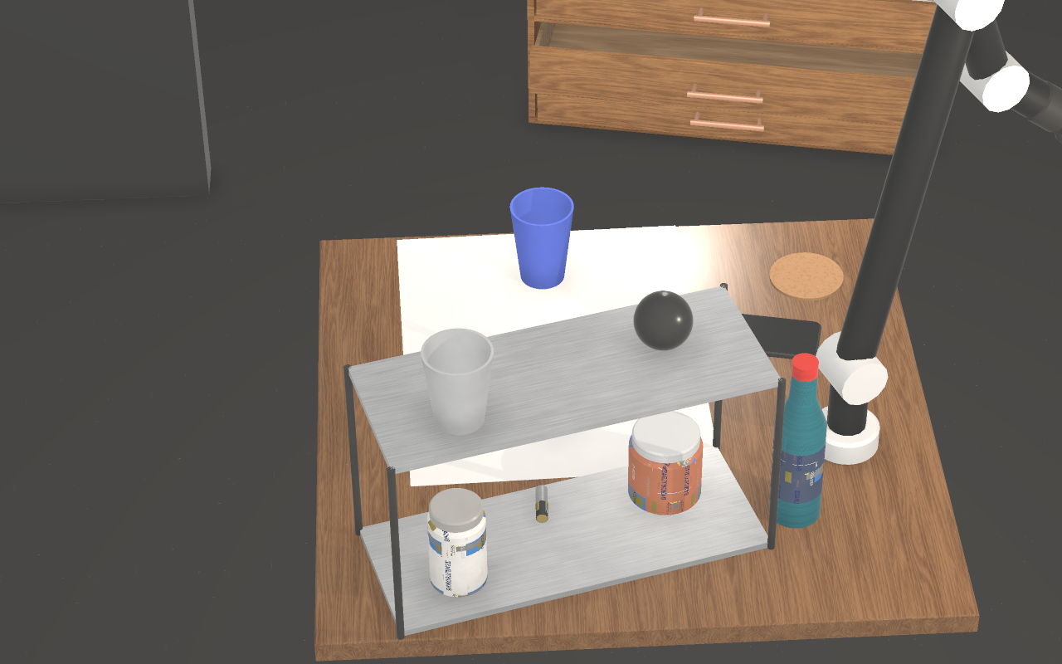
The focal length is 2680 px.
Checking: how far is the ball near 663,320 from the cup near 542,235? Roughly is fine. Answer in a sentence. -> A string stretched from the ball near 663,320 to the cup near 542,235 would measure 50 cm.
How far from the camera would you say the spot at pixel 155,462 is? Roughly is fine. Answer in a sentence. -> From the viewpoint of this photo, the spot at pixel 155,462 is 442 cm away.
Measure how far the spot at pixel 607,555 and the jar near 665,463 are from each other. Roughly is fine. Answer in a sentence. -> From the spot at pixel 607,555 to the jar near 665,463 it is 13 cm.
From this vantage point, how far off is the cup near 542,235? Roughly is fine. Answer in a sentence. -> In this image, the depth of the cup near 542,235 is roughly 341 cm.
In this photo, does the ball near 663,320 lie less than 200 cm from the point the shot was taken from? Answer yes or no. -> no
